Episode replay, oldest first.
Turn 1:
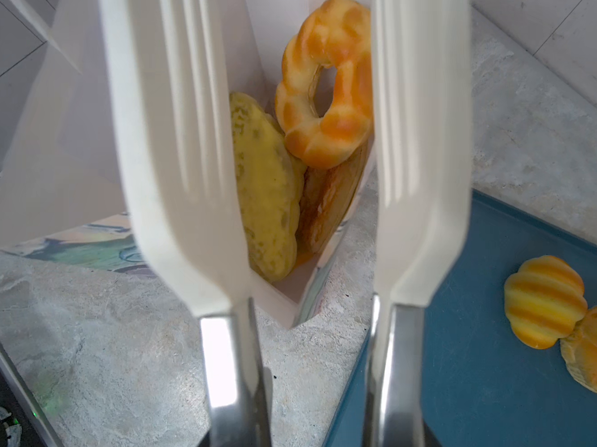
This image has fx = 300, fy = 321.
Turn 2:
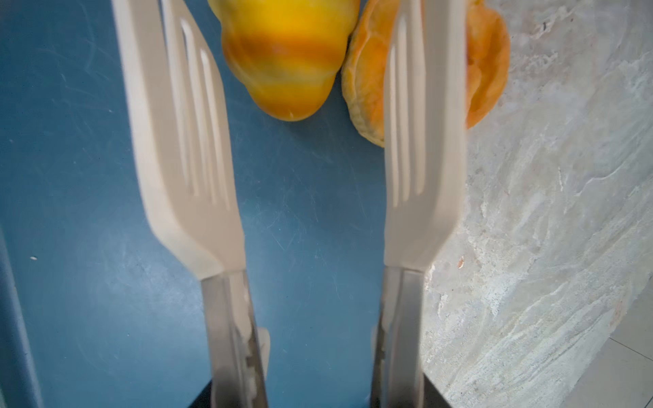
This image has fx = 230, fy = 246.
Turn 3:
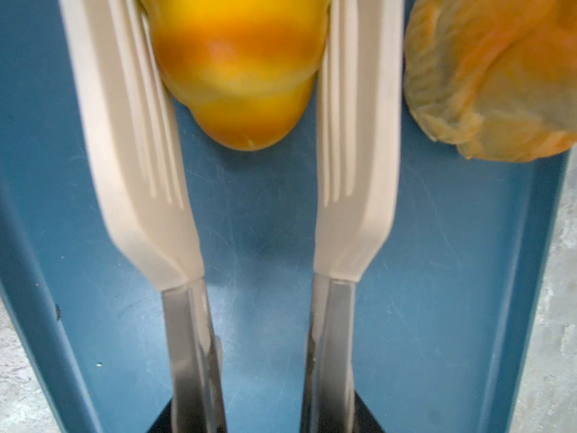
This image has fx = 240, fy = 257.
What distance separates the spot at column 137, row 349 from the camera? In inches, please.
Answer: ~4.6 inches.
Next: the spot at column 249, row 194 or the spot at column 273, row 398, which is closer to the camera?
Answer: The spot at column 249, row 194.
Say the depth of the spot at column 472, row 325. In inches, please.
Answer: ~6.4 inches.
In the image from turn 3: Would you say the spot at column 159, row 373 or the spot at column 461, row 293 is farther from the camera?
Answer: The spot at column 461, row 293.
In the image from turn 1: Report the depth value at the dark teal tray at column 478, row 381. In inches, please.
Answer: ~12.2 inches.
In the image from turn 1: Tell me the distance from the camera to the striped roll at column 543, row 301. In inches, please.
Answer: ~11.2 inches.
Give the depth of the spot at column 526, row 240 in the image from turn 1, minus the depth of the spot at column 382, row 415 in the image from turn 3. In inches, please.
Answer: 7.0 inches.
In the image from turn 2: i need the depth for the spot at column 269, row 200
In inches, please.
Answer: ~5.9 inches.
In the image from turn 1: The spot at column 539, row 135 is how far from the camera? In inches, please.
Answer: ~14.6 inches.
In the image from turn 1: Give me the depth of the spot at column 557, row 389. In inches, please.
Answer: ~12.0 inches.
